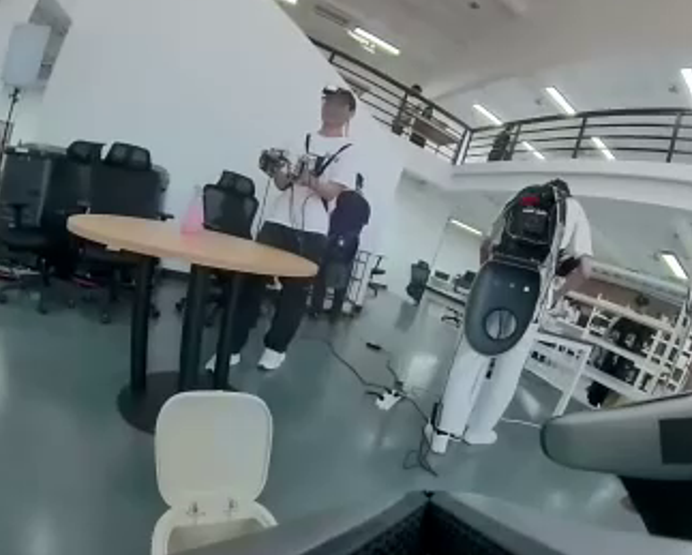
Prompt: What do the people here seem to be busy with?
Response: Apparently testing or operating robotics equipment

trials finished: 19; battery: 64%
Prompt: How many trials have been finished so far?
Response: So far, 19 trials have been finished.

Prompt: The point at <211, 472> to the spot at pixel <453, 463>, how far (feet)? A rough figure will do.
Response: roughly 4 feet

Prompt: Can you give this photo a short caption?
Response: People with wearable gear in a bright workspace

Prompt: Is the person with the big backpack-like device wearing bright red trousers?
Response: No, that person's trousers are white.

